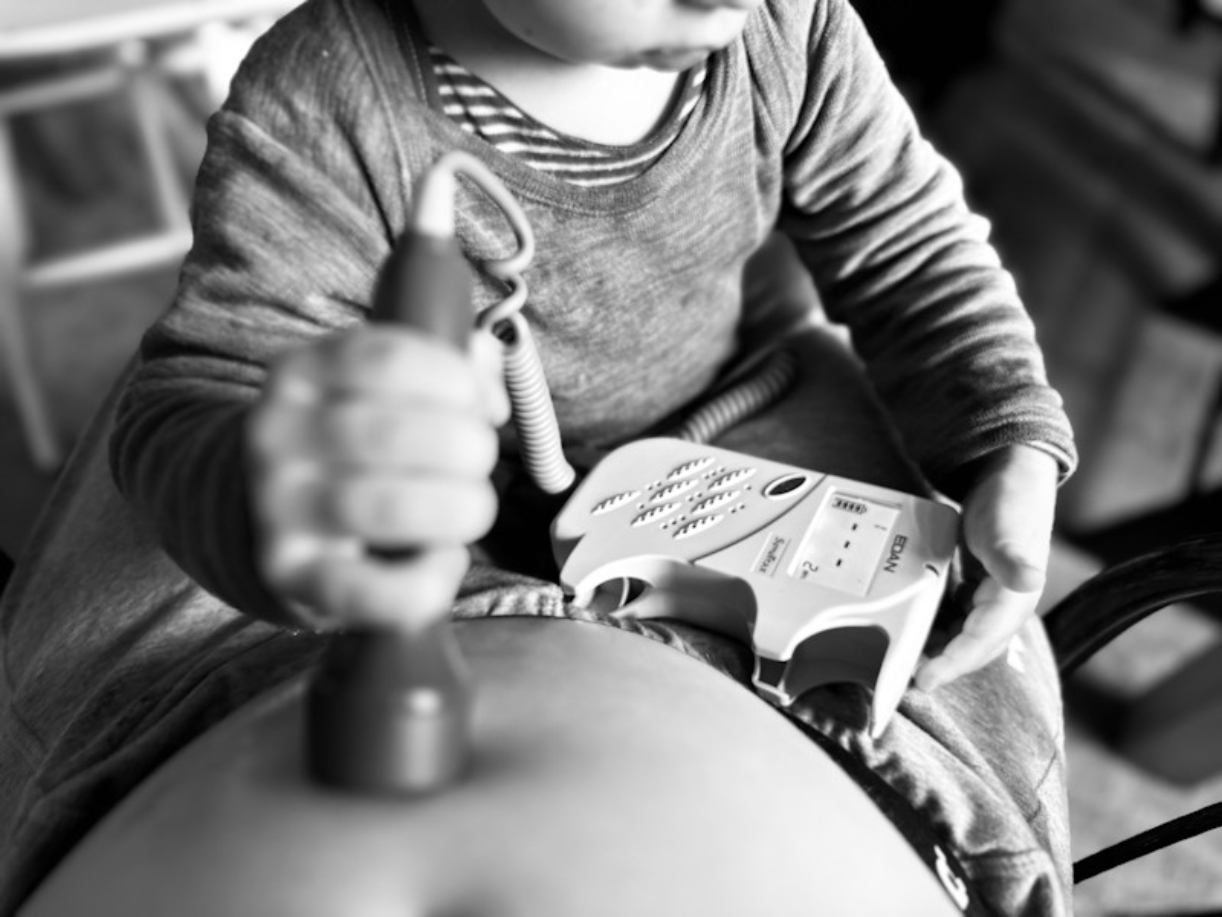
- nearer to lens (the probe handle / the white plastic device located at (762, 561)): The probe handle.
- depth reading for pixel (675, 778): 48.5 centimetres.
- depth at pixel (1024, 546): 62.9 centimetres.
- Distance (the white plastic device located at (762, 561), the probe handle located at (397, 670)): 20.2 centimetres.
